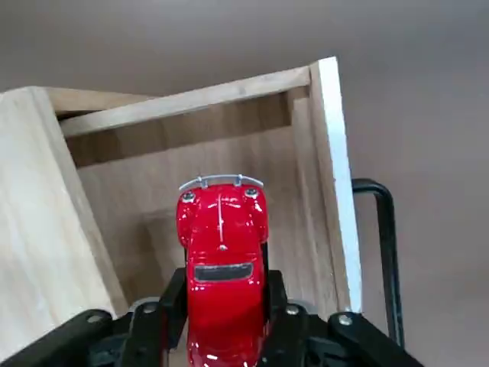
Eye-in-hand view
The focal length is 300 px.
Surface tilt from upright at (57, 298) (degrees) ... 88°
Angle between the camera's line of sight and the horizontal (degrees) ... 76°
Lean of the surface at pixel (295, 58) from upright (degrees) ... 90°
